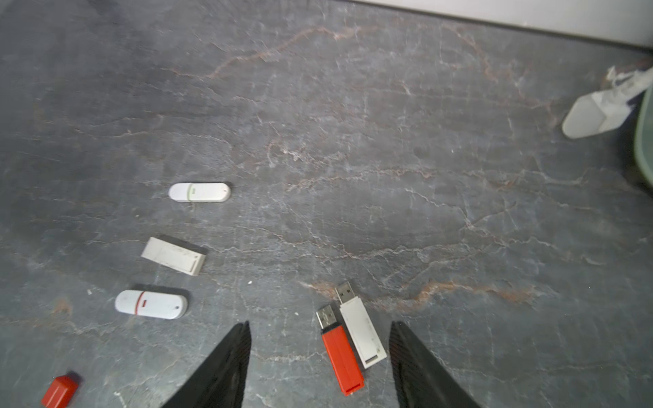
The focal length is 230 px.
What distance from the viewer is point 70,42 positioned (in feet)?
1.123

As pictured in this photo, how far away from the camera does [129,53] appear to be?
31.9 centimetres

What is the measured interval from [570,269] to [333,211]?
0.612ft

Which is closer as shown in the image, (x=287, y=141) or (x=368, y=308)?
(x=368, y=308)

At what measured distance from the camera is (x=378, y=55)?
26.9cm

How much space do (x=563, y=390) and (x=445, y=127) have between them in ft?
0.669

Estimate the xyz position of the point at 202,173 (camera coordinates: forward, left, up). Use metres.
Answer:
(0.238, 0.123, 0.029)

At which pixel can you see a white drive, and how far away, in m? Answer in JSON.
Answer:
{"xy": [362, 334], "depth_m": 0.167}

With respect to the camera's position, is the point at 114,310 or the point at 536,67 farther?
the point at 536,67

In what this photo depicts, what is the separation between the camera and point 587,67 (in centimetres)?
23.3

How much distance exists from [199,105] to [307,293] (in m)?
0.237

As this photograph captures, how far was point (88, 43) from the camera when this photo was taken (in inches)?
13.29

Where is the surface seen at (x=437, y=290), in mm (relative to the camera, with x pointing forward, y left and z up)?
(179, -92, -64)

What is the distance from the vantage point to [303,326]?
180 millimetres

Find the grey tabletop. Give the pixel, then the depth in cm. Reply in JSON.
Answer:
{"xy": [388, 176], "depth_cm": 21.5}

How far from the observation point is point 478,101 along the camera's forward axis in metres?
0.233

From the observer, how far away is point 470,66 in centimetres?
24.9

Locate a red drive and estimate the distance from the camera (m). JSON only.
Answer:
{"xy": [341, 360], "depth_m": 0.163}

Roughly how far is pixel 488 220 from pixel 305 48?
0.269m

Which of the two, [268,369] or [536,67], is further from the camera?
[536,67]
